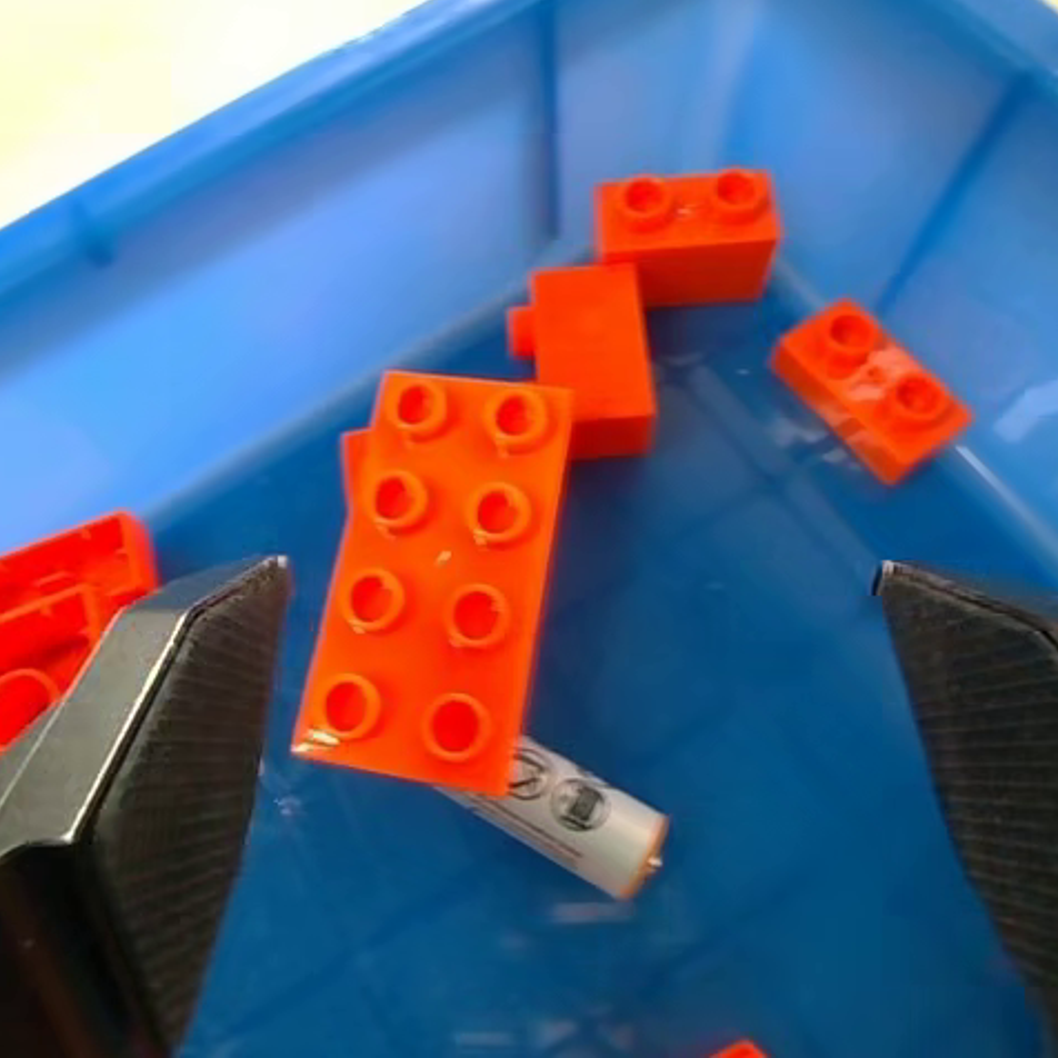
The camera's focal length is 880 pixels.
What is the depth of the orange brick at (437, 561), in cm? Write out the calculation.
Real size ~ 6.2 cm
Endpoints: (402, 775), (467, 379)
Apparent size = sqrt((467 - 402)**2 + (775 - 379)**2) = 401 px
Depth = focal length * real size / apparent size = 880 * 6.2 / 401 = 13.6 cm
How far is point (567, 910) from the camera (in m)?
0.130
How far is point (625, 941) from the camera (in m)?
0.127
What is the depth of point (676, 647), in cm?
14.2
